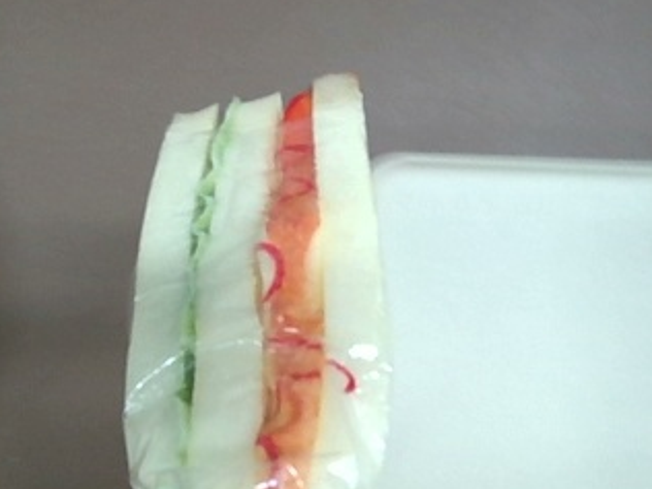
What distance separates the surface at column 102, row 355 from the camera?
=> 475 millimetres
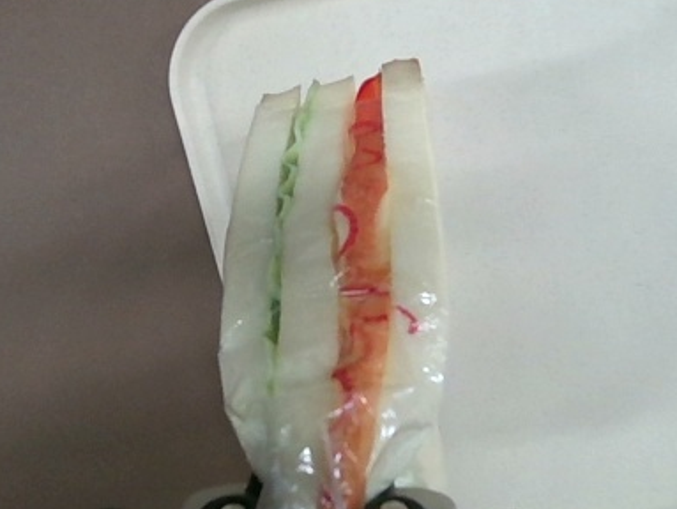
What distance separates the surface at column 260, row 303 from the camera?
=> 155 millimetres
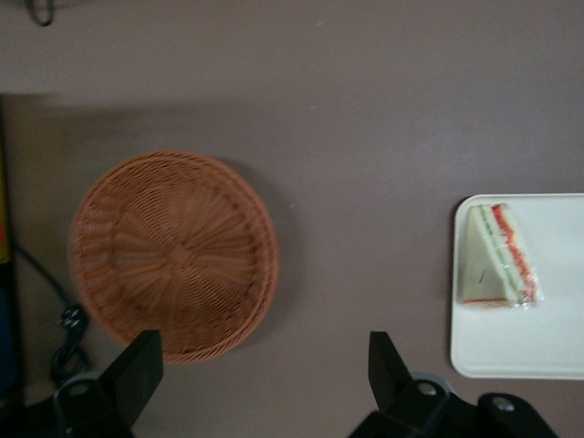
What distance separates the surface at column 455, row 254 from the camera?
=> 500 millimetres
